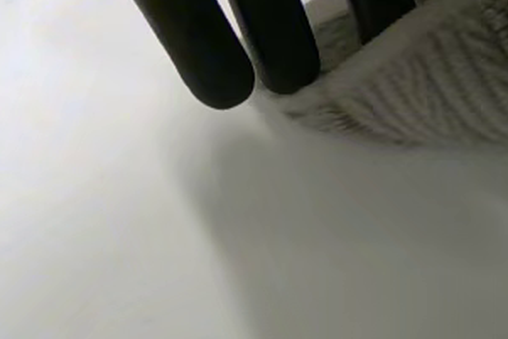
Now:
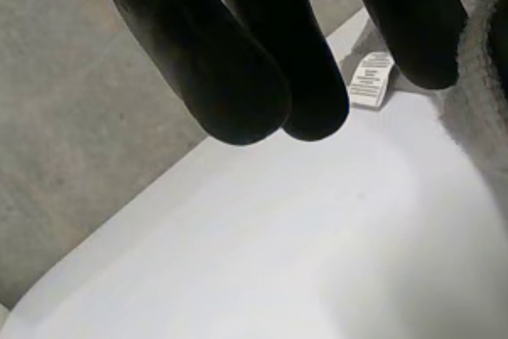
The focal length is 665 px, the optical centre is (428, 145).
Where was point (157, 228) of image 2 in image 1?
out of view
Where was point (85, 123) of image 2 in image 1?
out of view
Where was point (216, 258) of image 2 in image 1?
out of view
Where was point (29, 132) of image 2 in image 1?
out of view
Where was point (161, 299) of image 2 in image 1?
out of view
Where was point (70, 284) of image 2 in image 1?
out of view
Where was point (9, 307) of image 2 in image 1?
out of view
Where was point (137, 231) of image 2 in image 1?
out of view
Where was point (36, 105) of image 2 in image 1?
out of view
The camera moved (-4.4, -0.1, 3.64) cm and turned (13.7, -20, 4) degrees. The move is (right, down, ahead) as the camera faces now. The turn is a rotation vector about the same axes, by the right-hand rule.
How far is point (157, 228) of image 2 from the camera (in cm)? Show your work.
In image 1: out of view, so can't triangulate
Depth by eye ≈ 50.0 cm
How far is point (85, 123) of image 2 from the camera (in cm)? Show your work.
In image 1: out of view, so can't triangulate
Depth by eye ≈ 62.0 cm
